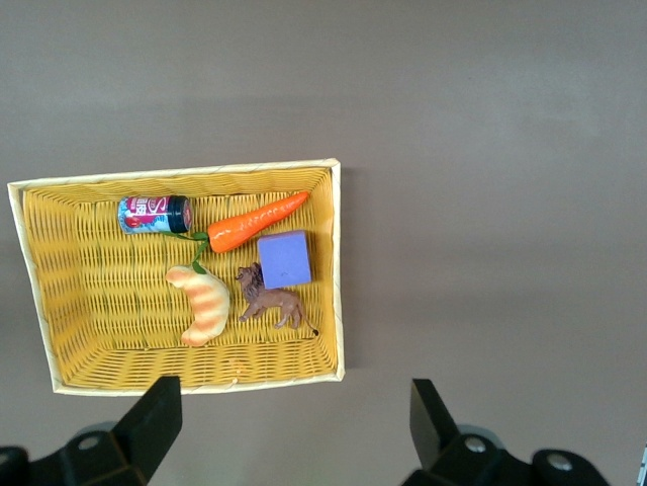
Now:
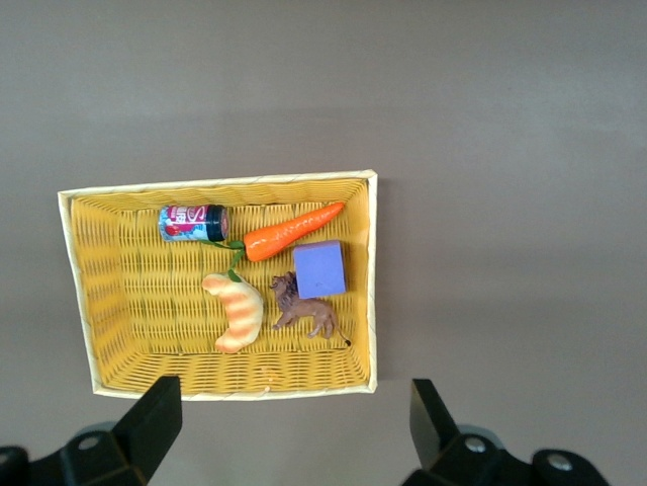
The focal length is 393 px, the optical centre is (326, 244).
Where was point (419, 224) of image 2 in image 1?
[384, 213]
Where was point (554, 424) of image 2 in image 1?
[517, 405]
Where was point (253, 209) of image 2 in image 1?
[217, 199]
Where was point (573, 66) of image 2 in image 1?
[530, 56]
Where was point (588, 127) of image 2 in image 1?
[545, 116]
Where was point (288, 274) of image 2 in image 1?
[254, 265]
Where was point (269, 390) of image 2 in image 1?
[237, 382]
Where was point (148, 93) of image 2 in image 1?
[103, 81]
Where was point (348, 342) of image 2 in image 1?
[316, 332]
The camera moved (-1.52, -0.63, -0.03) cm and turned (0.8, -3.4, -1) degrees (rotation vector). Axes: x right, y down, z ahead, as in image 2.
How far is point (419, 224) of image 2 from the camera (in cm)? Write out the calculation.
In image 1: (384, 213)
Lens distortion: small
Corrected for the turn = (384, 213) rotated by (-0.8, 3.4, 1) degrees = (408, 219)
Parallax in x = 408 - 419 = -11 px
Pixels from centre = 408 - 326 = 82 px
Depth = (focal length * move right - pixels from centre * move ahead) / parallax = (393 * (-1.52) - 82 * (-0.03)) / (-11) = (-597.36 - (-2.46)) / (-11) = -594.9 / (-11) = 54.1 cm
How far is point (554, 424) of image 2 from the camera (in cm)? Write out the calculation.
In image 1: (517, 405)
Lens distortion: small
Corrected for the turn = (517, 405) rotated by (-0.8, 3.4, 1) degrees = (545, 420)
Parallax in x = 545 - 554 = -9 px, too small to triangulate
Depth by eye: about 59.6 cm
